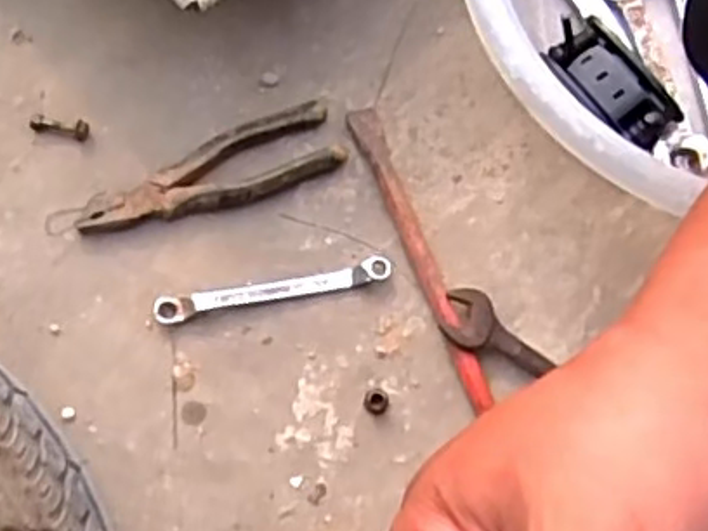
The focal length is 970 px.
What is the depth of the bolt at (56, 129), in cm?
61.7
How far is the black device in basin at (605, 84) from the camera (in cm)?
60.2
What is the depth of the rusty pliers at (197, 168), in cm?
59.6
